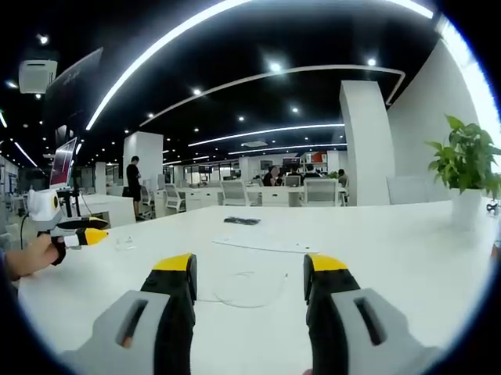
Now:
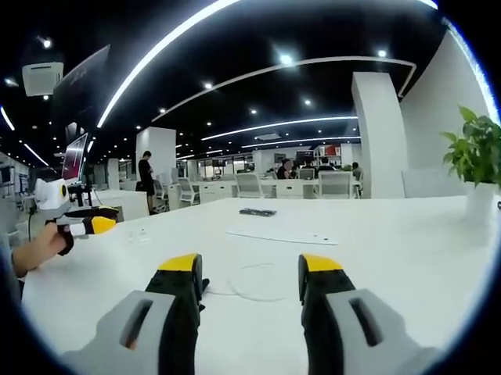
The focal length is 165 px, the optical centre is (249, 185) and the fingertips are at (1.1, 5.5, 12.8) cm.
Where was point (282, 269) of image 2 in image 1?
[267, 277]
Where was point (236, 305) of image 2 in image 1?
[222, 311]
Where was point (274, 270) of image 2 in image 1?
[258, 278]
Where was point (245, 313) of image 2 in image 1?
[230, 319]
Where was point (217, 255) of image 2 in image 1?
[202, 263]
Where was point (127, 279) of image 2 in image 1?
[118, 285]
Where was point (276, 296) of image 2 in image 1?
[260, 302]
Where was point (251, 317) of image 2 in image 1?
[236, 322]
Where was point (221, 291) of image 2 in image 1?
[206, 297]
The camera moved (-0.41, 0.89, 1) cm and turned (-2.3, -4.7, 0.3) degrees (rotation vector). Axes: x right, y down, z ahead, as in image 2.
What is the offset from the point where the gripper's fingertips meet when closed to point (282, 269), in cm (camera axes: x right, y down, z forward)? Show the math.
Same point in image 1: (267, 277)
Lens distortion: too large to triangulate
Depth ≈ 24.9 cm
Right of the camera ≈ 5.6 cm
Down from the camera ≈ 14.3 cm
Offset = (right, down, depth) − fingertips = (5.6, 14.3, 24.9) − (1.1, 5.5, 12.8) = (4.5, 8.8, 12.1) cm
Would the fingertips close on that exact spot? no
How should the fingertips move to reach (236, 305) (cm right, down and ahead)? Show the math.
Same point in image 1: (222, 311)
Lens distortion: too large to triangulate
Depth ≈ 16.9 cm
Right of the camera ≈ -1.6 cm
Down from the camera ≈ 15.2 cm
Offset = (right, down, depth) − fingertips = (-1.6, 15.2, 16.9) − (1.1, 5.5, 12.8) = (-2.7, 9.7, 4.1) cm
Would the fingertips close on that exact spot? no
